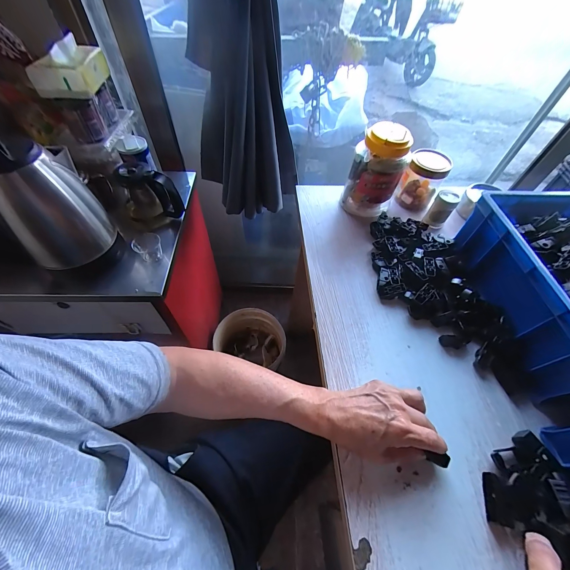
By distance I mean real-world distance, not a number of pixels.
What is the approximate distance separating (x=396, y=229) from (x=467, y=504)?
0.452 m

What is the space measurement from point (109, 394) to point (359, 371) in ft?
1.071

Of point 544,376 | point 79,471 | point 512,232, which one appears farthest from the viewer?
point 512,232

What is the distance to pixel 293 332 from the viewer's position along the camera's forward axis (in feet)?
3.860

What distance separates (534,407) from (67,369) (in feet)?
1.944

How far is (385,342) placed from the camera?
1.439 ft

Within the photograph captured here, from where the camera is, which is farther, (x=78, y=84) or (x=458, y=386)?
(x=78, y=84)

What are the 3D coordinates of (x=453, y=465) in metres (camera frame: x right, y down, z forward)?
(0.217, 0.232, 0.343)

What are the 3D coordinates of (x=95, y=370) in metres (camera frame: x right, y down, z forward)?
(-0.191, 0.087, 0.268)

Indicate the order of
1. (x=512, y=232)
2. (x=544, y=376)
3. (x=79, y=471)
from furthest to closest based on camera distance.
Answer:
1. (x=512, y=232)
2. (x=544, y=376)
3. (x=79, y=471)

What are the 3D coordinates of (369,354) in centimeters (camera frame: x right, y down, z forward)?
(13.5, 11.2, 42.5)

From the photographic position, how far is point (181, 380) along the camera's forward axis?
13.36 inches

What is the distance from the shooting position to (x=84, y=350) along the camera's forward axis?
10.80 inches

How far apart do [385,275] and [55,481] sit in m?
0.494

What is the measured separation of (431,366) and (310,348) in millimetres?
690

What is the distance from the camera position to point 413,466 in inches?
13.41

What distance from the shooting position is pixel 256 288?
4.403ft

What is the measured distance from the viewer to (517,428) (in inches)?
14.66

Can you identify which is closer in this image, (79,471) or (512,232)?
(79,471)

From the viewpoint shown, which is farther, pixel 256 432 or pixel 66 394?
pixel 256 432

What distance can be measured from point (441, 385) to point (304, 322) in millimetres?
787

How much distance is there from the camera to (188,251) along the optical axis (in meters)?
1.040

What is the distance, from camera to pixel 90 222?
492mm
